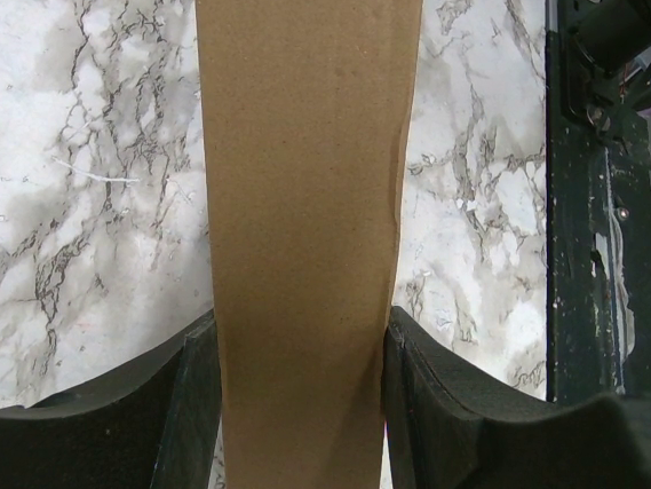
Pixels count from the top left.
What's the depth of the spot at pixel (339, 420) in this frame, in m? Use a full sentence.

Measured from the camera, the spot at pixel (339, 420) is 0.138 m away.

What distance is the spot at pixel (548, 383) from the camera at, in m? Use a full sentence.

The distance from the camera to the spot at pixel (548, 383) is 0.306 m.

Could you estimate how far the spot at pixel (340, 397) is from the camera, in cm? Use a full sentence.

The distance between the lens and the spot at pixel (340, 397) is 13.6 cm.

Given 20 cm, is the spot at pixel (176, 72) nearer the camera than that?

no

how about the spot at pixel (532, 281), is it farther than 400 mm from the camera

no

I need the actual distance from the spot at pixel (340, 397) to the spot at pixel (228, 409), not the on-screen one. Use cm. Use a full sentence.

The estimated distance from the spot at pixel (228, 409) to the spot at pixel (340, 397) is 3.5 cm.

